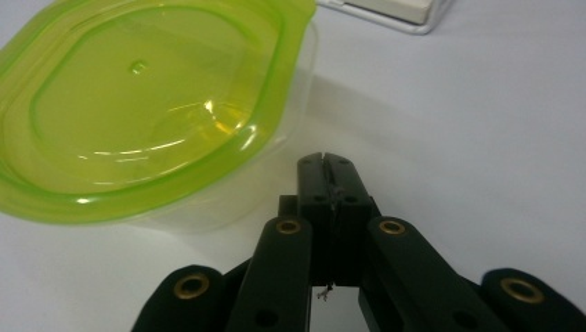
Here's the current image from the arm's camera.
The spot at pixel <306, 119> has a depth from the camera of 15.2 centimetres.
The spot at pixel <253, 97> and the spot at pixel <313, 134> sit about 3.4 centimetres from each other.
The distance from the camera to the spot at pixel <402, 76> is 15.9 centimetres.
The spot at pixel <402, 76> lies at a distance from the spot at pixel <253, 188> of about 10.1 centimetres.
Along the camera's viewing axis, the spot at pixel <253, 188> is 12.1 centimetres out.
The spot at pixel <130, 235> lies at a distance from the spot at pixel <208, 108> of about 6.7 centimetres.
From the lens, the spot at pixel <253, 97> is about 14.0 centimetres away.
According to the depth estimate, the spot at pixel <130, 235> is 13.2 centimetres from the camera.
